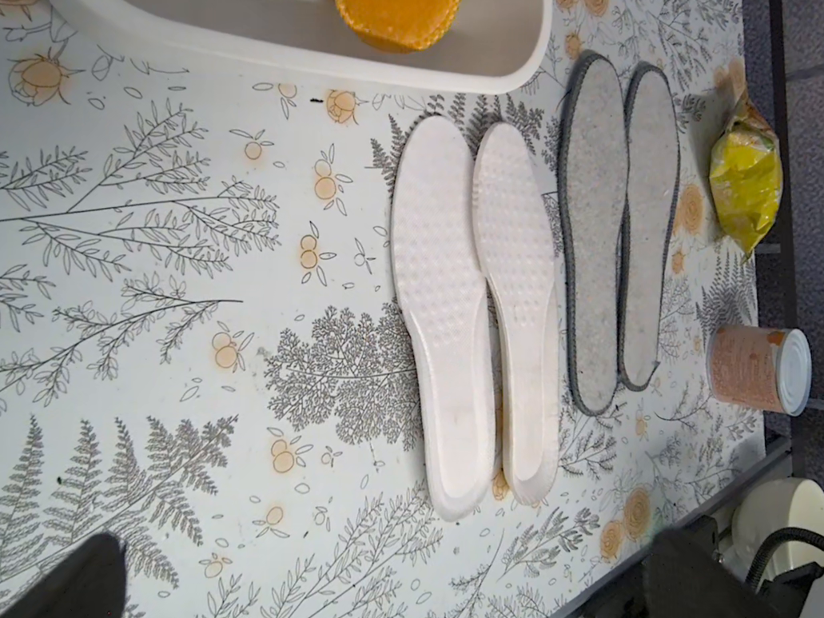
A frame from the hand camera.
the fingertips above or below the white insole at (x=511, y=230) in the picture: below
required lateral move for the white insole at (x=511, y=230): right
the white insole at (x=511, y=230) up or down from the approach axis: down
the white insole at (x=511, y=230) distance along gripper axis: 263 mm
